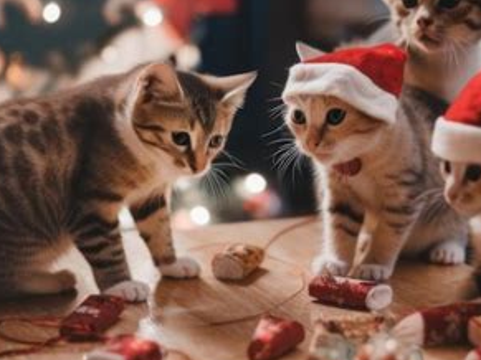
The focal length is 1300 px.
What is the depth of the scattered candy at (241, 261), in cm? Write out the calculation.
Opposite edges: (211, 262), (263, 262)
Physical span ≈ 7.1 cm
Apparent span = 263 − 211 = 52 px
Distance = focal length × physical span / apparent span = 1300 × 7.1 / 52 = 177.5 cm
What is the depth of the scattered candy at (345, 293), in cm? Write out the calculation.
Opposite edges: (307, 287), (392, 300)
Physical span ≈ 10.9 cm
Apparent span = √((392 − 307)² + (300 − 287)²) = 86 px
Distance = focal length × physical span / apparent span = 1300 × 10.9 / 86 = 164.8 cm
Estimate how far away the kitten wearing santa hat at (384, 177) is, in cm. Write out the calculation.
Opposite edges: (342, 47), (388, 280)
Physical span ≈ 31.8 cm
Apparent span = √((388 − 342)² + (280 − 47)²) = 237 px
Distance = focal length × physical span / apparent span = 1300 × 31.8 / 237 = 174.4 cm
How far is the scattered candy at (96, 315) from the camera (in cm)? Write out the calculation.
Opposite edges: (68, 341), (114, 296)
Physical span ≈ 7.6 cm
Apparent span = √((114 − 68)² + (341 − 296)²) = 64 px
Distance = focal length × physical span / apparent span = 1300 × 7.6 / 64 = 154.4 cm
